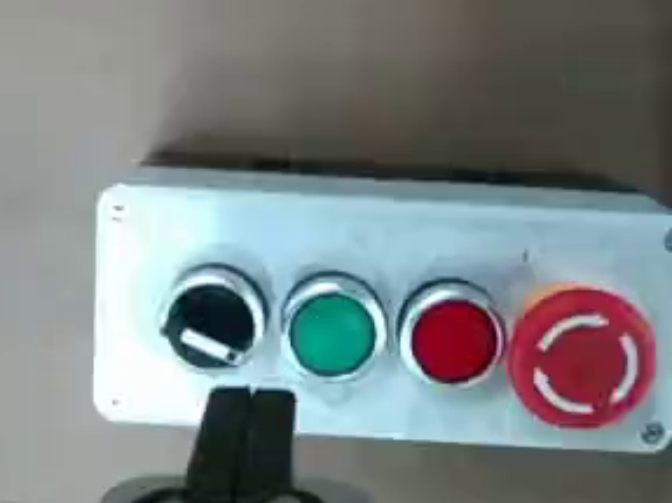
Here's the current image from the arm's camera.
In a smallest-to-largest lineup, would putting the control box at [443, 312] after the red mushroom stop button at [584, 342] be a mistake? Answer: no
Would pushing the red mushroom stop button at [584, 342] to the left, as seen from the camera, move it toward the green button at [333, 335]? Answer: yes
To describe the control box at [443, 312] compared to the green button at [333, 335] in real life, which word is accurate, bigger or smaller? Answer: bigger
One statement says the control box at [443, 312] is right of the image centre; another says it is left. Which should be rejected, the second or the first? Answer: the second
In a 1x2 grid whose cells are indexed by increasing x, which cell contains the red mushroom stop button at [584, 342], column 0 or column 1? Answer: column 1
